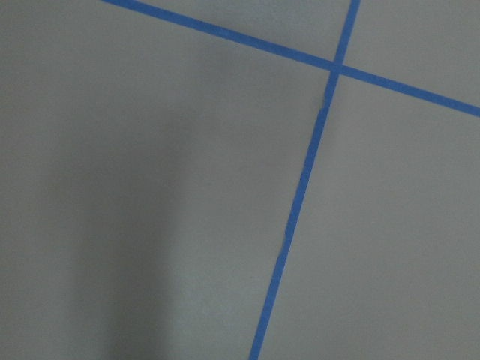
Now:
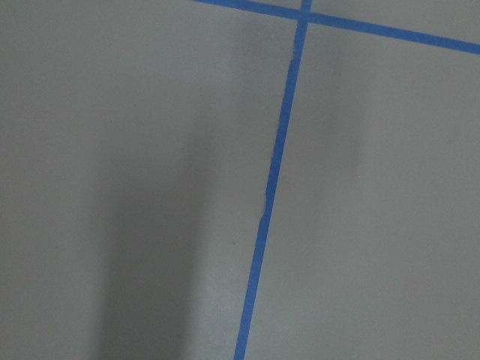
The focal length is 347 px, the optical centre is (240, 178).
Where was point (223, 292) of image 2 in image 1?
[236, 323]
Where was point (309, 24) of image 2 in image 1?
[340, 76]
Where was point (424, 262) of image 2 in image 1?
[421, 305]
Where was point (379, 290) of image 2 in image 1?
[380, 328]
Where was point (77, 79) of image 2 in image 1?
[110, 106]
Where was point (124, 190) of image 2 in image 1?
[149, 220]
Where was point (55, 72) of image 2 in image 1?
[88, 97]
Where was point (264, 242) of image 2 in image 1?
[279, 279]
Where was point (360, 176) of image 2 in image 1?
[373, 223]
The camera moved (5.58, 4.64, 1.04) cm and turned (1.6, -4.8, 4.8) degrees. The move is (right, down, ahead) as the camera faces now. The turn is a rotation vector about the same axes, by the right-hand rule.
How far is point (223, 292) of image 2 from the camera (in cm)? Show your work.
Same point in image 1: (236, 323)
Lens distortion: small
Without the rotation = (236, 323) rotated by (-1.6, 4.8, -4.8) degrees = (278, 334)
Disparity in x = 278 - 223 = 55 px
Pixels from centre = 278 - 240 = 38 px
Depth = (focal length * move right - pixels from centre * move ahead) / disparity = (347 * 5.58 - 38 * 1.04) / 55 = (1936.26 - 39.52) / 55 = 1896.74 / 55 = 34.5 cm
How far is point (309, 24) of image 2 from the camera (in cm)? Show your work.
Same point in image 1: (340, 76)
Lens distortion: small
Without the rotation = (340, 76) rotated by (-1.6, 4.8, -4.8) degrees = (363, 74)
Disparity in x = 363 - 309 = 54 px
Pixels from centre = 363 - 240 = 123 px
Depth = (focal length * move right - pixels from centre * move ahead) / disparity = (347 * 5.58 - 123 * 1.04) / 54 = (1936.26 - 127.92) / 54 = 1808.34 / 54 = 33.5 cm
